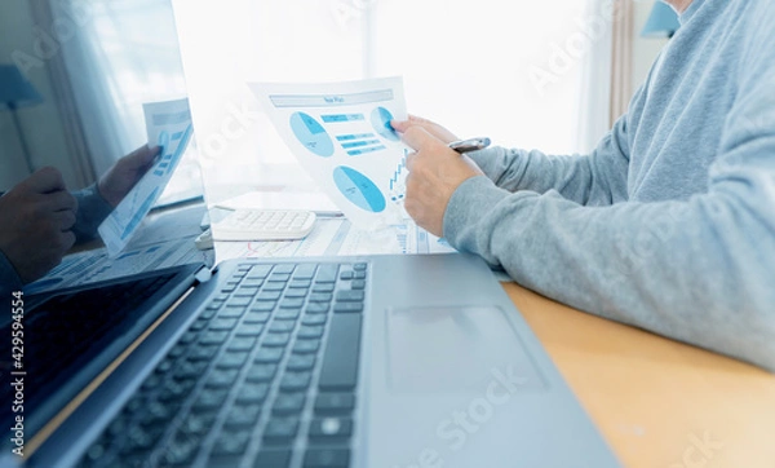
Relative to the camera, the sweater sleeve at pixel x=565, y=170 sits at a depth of 0.728 m.
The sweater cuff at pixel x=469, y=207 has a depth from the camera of 0.475 m.
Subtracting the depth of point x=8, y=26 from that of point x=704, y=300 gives 0.065 m.
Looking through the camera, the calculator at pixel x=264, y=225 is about 0.646 m away.
